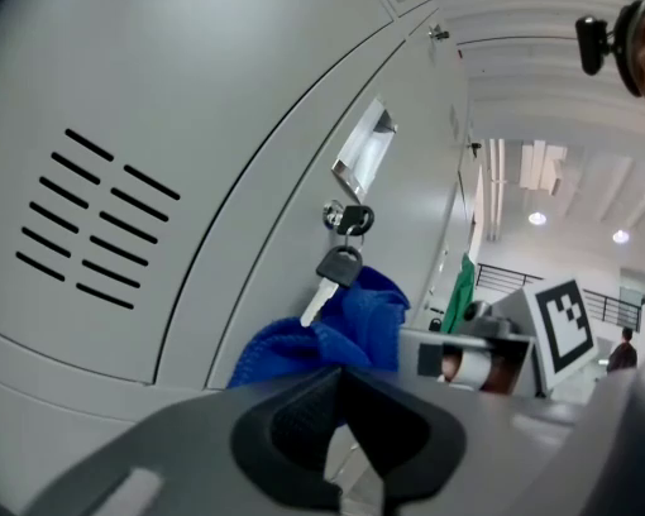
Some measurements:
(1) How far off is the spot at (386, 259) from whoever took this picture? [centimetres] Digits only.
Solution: 20.3
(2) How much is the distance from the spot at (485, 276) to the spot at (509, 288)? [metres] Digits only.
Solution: 0.797
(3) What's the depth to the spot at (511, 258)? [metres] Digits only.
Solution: 4.048
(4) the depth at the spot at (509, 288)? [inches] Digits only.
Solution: 156.3
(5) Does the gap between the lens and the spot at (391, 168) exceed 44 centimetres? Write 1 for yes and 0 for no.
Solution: 0
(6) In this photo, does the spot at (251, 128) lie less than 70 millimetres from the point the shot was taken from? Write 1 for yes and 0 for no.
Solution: 0
